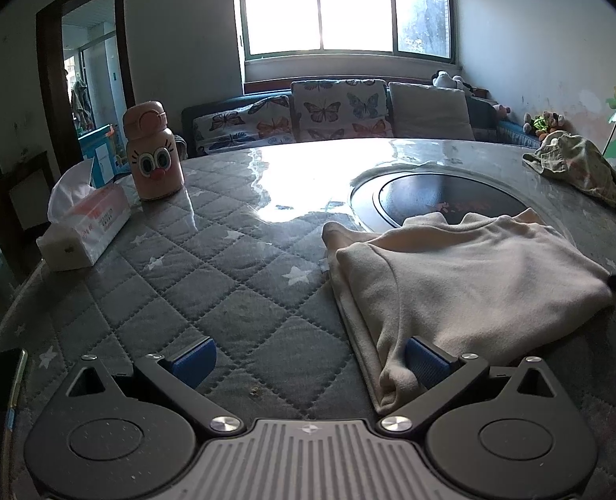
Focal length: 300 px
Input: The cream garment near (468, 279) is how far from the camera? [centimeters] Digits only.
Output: 18.8
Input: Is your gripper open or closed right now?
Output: Open
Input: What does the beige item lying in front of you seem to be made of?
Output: It seems to be made of soft fabric.
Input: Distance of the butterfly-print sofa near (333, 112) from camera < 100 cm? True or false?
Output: false
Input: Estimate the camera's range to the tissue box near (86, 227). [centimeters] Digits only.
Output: 26.0
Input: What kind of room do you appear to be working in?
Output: A living room
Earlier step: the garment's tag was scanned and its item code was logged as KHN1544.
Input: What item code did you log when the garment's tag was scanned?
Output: KHN1544
